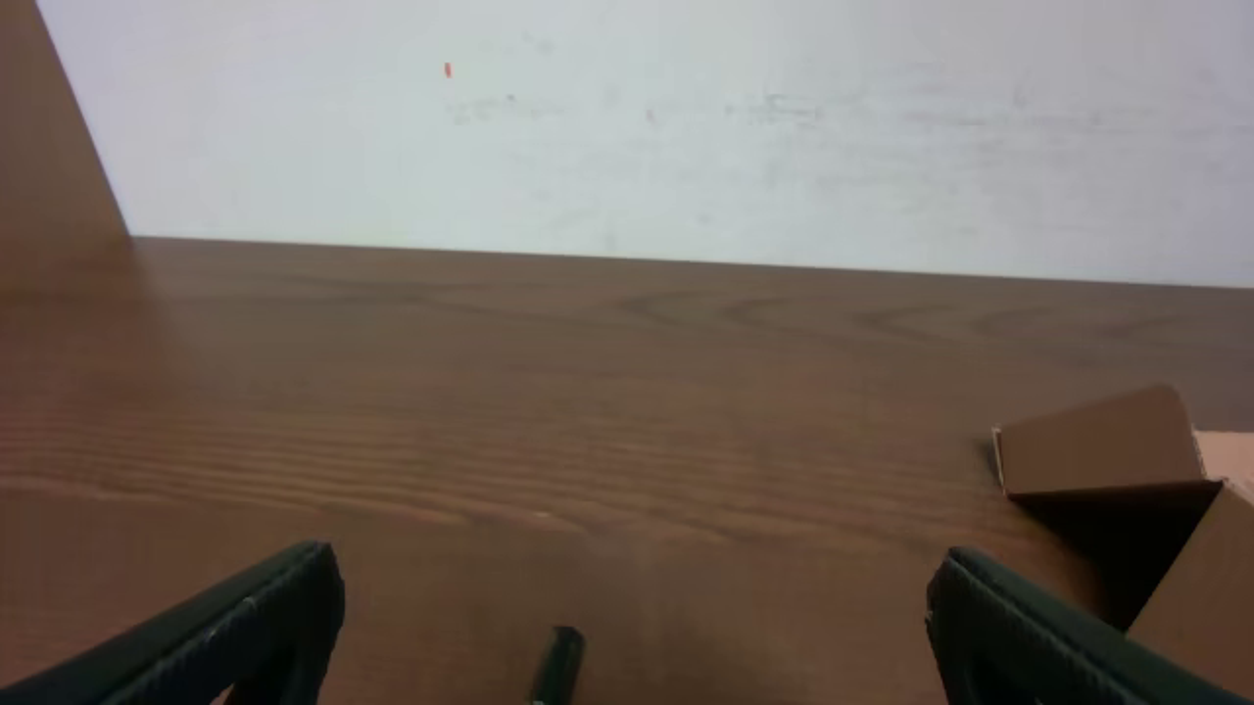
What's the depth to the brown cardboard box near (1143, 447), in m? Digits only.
0.263

